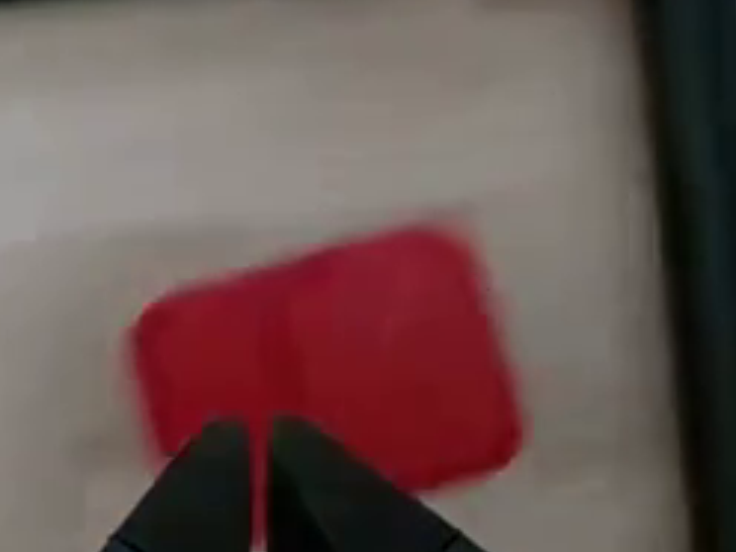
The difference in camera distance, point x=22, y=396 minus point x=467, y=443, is 6 centimetres.
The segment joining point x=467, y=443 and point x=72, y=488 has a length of 12 centimetres.
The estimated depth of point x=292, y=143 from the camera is 25 centimetres.
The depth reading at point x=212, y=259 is 25 centimetres.
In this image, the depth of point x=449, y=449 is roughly 18 centimetres.
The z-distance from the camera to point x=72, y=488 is 24 centimetres.
